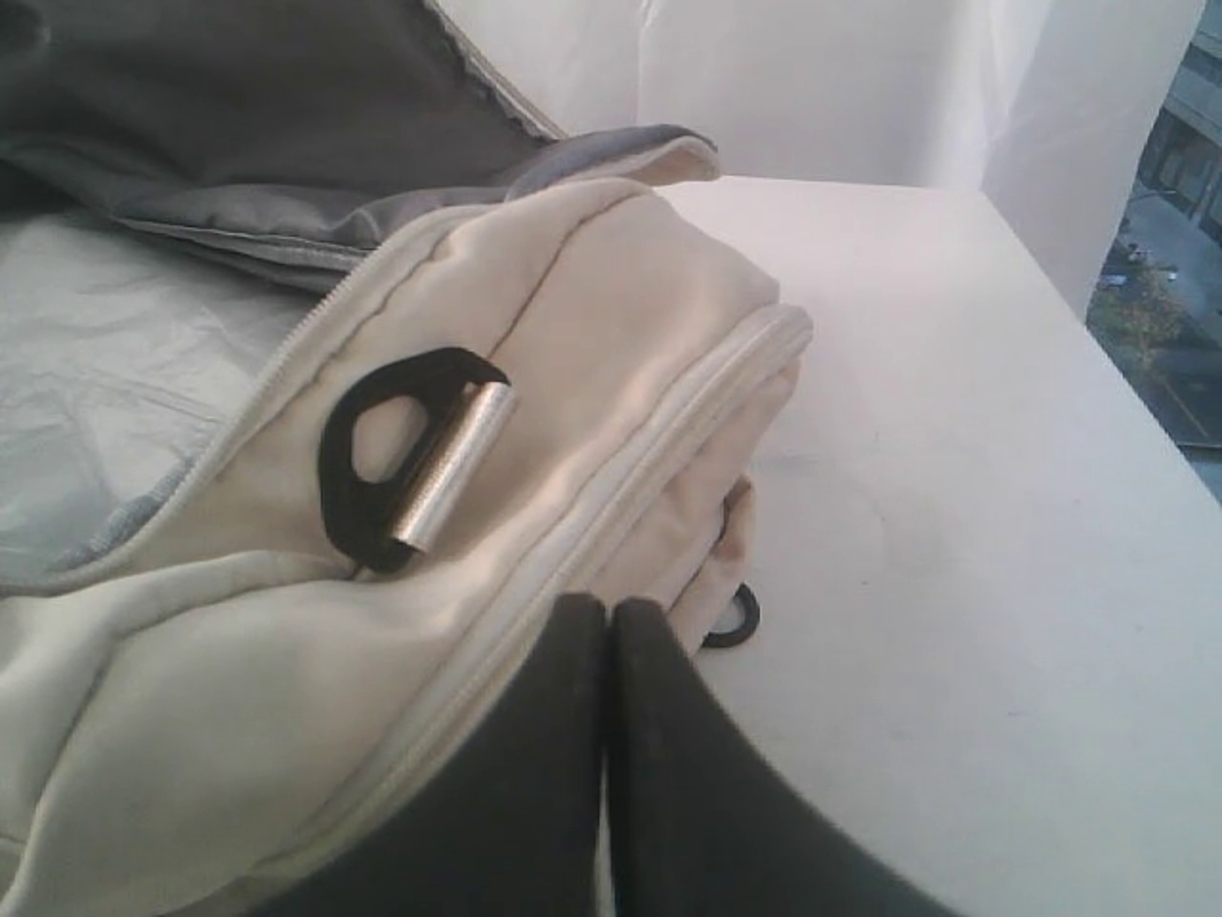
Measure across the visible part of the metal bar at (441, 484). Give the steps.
Physical span: about 3.8 cm
Edges: (407, 543), (501, 383)
Span in the image = sqrt((501 - 407)^2 + (543 - 383)^2) = 186 px
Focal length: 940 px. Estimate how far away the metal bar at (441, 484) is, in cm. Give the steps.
Depth = focal length * physical span / span in the image = 940 * 3.8 / 186 = 19.2 cm
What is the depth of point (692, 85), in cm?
73.8
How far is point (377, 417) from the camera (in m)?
0.192
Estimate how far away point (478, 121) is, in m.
0.490
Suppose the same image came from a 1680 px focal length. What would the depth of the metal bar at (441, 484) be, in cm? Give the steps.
Depth = focal length * physical span / span in the image = 1680 * 3.8 / 186 = 34.3 cm
